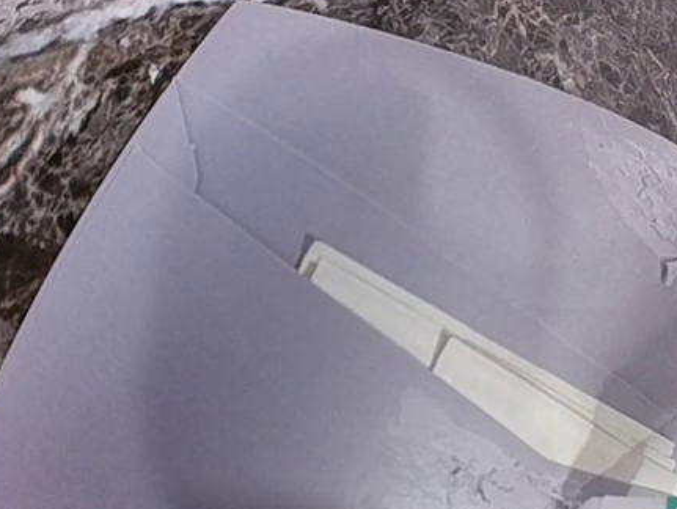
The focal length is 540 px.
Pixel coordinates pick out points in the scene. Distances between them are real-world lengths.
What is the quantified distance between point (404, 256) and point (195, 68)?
54 millimetres

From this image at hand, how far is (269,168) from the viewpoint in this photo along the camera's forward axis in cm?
9.7

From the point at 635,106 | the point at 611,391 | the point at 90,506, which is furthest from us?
the point at 635,106

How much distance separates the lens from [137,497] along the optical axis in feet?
0.258

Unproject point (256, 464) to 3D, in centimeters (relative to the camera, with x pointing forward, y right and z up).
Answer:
(8.8, -1.4, -3.6)

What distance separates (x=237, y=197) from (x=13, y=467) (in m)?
0.060

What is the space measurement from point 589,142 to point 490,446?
0.223ft

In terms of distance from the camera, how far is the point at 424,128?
0.105m

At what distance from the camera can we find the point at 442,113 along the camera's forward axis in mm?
104

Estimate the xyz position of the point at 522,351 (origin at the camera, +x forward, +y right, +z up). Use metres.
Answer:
(0.115, 0.041, -0.021)

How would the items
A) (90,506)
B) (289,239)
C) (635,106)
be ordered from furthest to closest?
(635,106)
(289,239)
(90,506)

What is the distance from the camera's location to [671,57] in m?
0.164

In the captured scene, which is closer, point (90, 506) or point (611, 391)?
point (90, 506)

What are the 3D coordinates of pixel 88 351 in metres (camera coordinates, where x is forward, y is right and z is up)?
(0.080, -0.041, -0.015)

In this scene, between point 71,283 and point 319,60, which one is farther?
point 319,60

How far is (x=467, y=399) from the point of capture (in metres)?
0.106

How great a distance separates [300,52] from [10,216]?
6.1 centimetres

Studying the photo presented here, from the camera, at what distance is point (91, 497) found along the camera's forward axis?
7.6 centimetres

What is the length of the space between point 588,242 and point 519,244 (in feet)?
0.055

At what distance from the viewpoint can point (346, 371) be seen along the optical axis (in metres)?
0.097

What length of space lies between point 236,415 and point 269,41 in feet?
0.229

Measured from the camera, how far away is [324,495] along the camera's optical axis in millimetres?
91

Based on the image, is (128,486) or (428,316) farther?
(428,316)
